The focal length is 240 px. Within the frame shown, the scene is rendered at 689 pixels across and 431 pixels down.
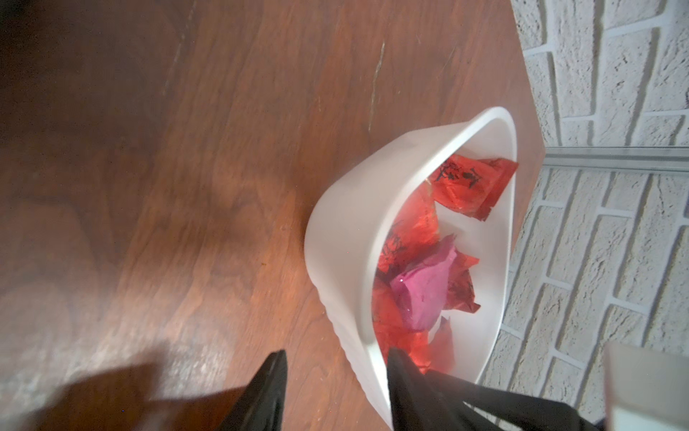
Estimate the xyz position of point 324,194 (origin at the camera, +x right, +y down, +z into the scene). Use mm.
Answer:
(-9, -16, 151)

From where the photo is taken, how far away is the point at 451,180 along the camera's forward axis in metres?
0.179

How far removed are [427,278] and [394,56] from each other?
0.147 meters

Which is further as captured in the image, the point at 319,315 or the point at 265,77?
the point at 319,315

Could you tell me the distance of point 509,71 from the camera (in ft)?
0.973

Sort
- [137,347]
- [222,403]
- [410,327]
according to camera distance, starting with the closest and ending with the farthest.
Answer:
[137,347] < [222,403] < [410,327]

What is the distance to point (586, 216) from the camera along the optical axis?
0.477 m

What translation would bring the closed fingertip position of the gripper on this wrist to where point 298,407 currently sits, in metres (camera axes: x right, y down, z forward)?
(-0.030, 0.079, 0.084)

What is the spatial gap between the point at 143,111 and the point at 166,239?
0.048 m

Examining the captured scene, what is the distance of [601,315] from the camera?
0.438 metres

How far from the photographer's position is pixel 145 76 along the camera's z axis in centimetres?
9.0

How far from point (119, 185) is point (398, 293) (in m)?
0.154

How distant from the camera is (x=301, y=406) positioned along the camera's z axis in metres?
0.181

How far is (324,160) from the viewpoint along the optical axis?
149 mm

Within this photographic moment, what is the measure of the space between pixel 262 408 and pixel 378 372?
5.6 centimetres

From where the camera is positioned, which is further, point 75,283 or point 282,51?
point 282,51

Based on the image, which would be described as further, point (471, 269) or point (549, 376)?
point (549, 376)

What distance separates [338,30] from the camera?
0.138 m

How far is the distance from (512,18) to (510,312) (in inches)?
19.90

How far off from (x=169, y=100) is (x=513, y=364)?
0.683 meters

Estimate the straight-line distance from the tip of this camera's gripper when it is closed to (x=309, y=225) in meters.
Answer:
0.075

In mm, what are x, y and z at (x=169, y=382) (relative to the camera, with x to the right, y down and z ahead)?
(-83, 74, 118)

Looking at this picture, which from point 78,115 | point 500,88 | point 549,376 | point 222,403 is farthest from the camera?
point 549,376

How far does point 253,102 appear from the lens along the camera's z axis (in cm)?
11.6

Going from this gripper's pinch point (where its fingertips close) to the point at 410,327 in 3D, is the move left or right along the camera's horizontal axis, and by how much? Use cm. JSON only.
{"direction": "right", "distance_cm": 5.0}

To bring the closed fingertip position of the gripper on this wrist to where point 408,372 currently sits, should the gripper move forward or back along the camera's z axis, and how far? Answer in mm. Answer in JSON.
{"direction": "back", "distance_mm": 18}

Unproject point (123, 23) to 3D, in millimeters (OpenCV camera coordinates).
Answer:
(-75, -65, 84)
